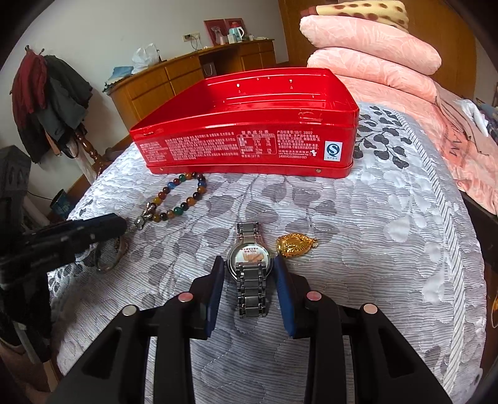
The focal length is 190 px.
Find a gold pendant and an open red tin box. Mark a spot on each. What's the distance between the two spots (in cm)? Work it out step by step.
Gold pendant: at (294, 245), depth ≈ 12.8 cm
Open red tin box: at (249, 130), depth ≈ 15.2 cm
Difference in the image plane ≈ 9.7 cm
Depth difference = 15.2 − 12.8 = 2.4 cm
Straight-line distance = √(difference in the image plane² + depth difference²) = √(9.7² + 2.4²) = 10.0 cm
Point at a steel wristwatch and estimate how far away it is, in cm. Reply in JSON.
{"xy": [251, 264], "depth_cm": 11.6}
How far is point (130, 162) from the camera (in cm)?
27.6
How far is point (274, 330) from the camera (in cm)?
9.8
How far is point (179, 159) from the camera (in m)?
0.198
